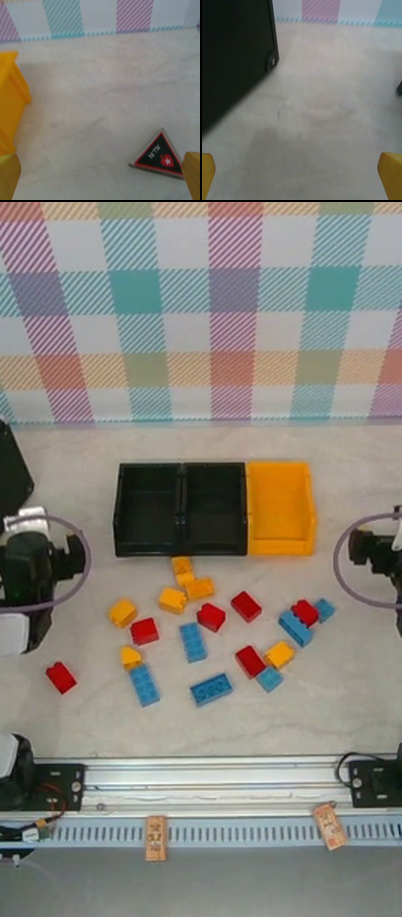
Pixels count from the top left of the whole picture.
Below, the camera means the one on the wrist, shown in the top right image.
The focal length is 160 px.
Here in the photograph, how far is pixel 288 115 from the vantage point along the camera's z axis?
0.218m

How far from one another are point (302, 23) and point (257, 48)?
209 millimetres

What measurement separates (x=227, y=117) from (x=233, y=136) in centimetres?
3.1

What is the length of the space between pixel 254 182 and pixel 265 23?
0.180 meters

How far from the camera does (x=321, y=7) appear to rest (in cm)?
38.1

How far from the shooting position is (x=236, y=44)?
173mm

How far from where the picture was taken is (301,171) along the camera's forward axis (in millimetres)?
174

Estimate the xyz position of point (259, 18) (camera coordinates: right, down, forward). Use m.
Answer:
(-0.049, -0.092, 0.183)

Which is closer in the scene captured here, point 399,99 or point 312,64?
point 399,99

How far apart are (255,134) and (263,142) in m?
0.015

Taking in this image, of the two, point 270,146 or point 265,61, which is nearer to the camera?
point 270,146

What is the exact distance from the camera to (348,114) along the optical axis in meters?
0.220

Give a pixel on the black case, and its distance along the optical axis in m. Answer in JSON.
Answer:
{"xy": [213, 62], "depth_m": 0.158}

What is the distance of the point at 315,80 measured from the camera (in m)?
0.259

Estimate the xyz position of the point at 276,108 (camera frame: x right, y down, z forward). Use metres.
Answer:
(-0.036, 0.012, 0.225)

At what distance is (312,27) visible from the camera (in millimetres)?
362

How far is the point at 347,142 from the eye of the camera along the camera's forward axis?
0.640ft
